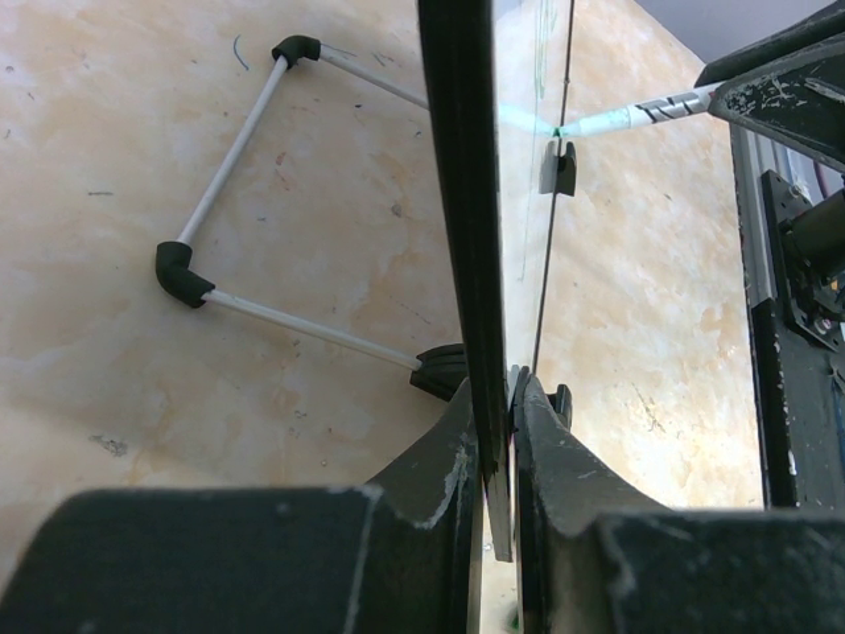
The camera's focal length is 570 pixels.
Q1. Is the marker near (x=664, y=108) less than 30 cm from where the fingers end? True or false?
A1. True.

